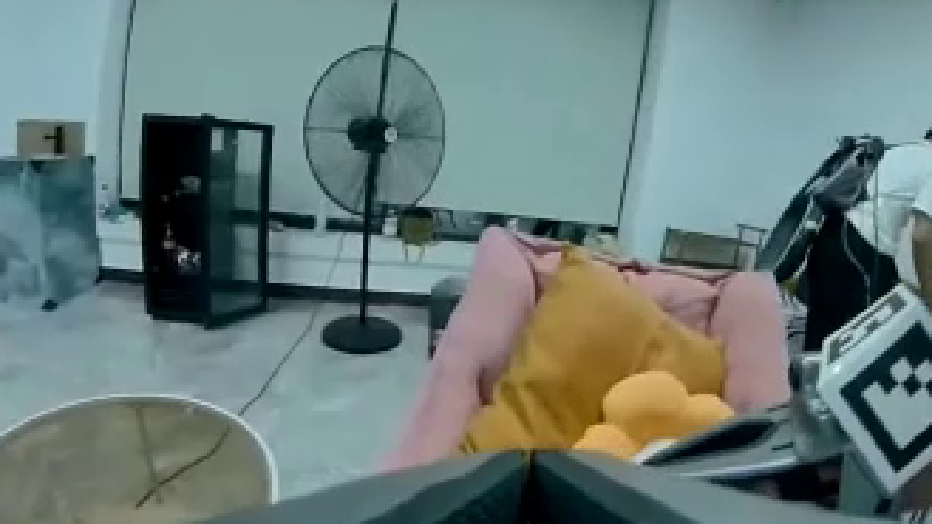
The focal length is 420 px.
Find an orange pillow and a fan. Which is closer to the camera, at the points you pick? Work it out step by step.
Orange pillow: at (593, 332), depth ≈ 67.8 cm
Fan: at (372, 126), depth ≈ 185.1 cm
Depths: 67.8 < 185.1
Answer: orange pillow
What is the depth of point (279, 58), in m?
2.277
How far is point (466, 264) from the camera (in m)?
2.684
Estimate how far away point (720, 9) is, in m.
2.663
